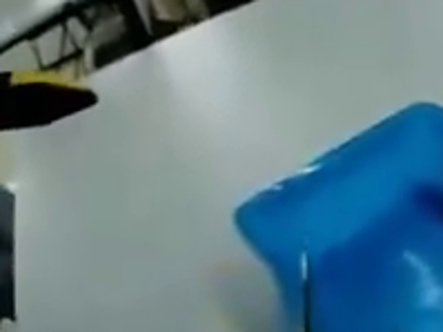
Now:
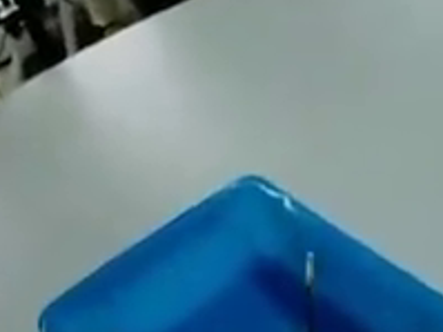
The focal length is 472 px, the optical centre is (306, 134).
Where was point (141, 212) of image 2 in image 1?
[280, 155]
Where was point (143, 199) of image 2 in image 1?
[280, 145]
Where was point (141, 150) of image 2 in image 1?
[268, 107]
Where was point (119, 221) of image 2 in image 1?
[257, 163]
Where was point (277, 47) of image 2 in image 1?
[384, 27]
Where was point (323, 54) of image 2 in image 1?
[430, 33]
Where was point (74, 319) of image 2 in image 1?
[254, 220]
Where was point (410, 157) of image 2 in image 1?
out of view
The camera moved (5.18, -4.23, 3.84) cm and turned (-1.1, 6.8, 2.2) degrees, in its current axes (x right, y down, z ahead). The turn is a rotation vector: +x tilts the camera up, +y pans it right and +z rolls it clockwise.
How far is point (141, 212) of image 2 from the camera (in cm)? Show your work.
Same point in image 1: (280, 155)
Lens distortion: too large to triangulate
Depth by eye ≈ 30.1 cm
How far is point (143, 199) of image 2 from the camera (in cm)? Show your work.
Same point in image 1: (280, 145)
Lens distortion: too large to triangulate
Depth by eye ≈ 31.3 cm
